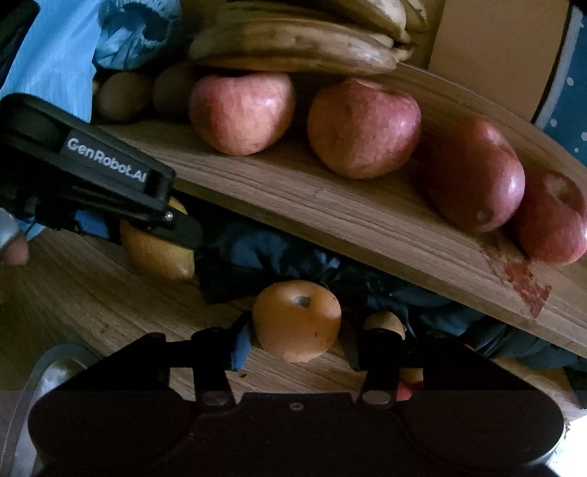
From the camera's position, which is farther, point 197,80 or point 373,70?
point 197,80

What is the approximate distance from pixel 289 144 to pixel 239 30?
0.287ft

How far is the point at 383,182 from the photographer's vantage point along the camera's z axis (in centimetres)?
16.1

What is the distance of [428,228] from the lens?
14.2 cm

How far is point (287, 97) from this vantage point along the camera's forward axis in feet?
0.461

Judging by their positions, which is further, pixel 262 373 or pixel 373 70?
pixel 262 373

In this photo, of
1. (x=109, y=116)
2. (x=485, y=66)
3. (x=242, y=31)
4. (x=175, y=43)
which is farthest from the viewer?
(x=109, y=116)

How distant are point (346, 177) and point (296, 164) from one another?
32 millimetres

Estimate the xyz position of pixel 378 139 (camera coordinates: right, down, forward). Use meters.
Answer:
(0.041, -0.056, 0.125)

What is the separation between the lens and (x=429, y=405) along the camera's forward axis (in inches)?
1.95

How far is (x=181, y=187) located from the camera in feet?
0.514

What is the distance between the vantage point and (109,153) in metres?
0.064

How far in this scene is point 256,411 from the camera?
51mm

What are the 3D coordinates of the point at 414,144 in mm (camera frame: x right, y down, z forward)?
(65, -59, 134)

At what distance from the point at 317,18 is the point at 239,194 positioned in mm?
112

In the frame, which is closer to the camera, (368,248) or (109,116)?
(368,248)

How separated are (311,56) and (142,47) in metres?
0.156

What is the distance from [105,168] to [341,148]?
111 millimetres

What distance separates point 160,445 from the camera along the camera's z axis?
37 mm

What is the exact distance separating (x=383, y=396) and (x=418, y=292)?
0.326 feet

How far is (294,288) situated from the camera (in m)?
0.132

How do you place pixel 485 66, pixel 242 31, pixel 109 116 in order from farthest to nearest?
pixel 109 116 → pixel 485 66 → pixel 242 31

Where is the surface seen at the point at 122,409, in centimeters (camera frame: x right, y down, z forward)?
(-3.9, 3.5, 4.4)
